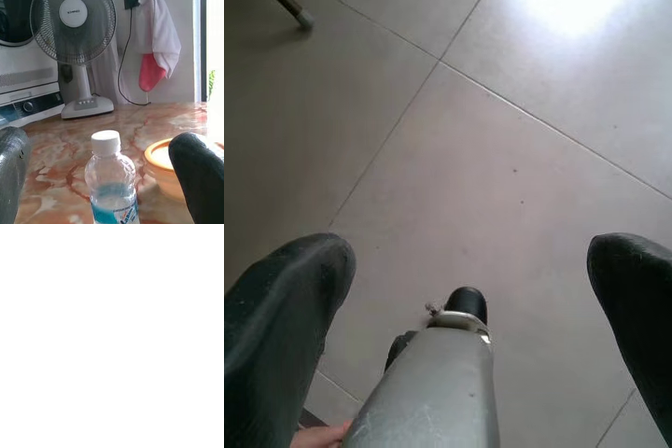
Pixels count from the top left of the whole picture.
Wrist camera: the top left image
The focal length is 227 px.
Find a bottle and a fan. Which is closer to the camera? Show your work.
Bottle: at (114, 195), depth: about 22.8 cm
Fan: at (73, 50), depth: about 97.0 cm
Comparison: 22.8 < 97.0
Closer: bottle
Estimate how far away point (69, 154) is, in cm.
57.2
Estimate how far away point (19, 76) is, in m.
1.148
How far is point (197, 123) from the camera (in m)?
0.654
